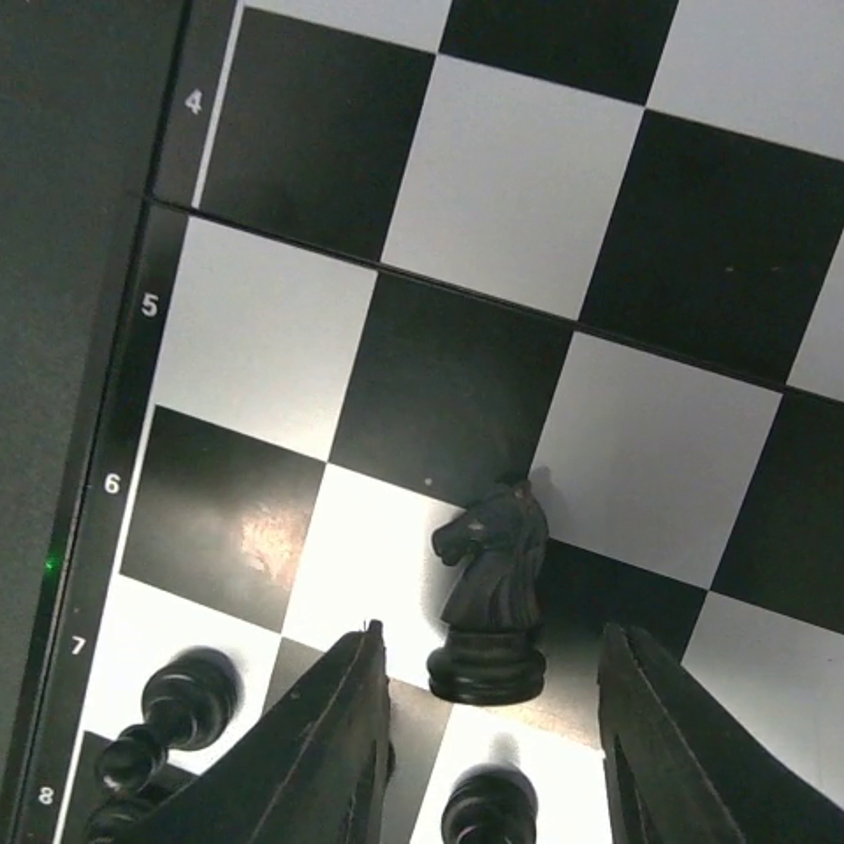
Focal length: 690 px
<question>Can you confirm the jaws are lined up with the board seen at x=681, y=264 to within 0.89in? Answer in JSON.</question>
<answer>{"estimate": false}</answer>
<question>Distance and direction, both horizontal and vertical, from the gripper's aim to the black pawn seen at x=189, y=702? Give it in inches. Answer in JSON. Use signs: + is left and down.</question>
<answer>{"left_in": 2.0, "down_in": 0.7}</answer>
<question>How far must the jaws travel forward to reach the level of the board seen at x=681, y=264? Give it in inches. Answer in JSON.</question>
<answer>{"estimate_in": 1.1}</answer>
